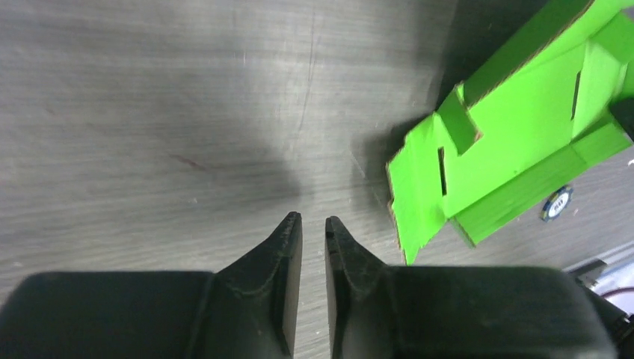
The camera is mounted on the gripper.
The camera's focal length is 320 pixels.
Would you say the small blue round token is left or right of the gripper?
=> The answer is right.
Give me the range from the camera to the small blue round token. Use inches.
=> Its depth is about 11.9 inches.
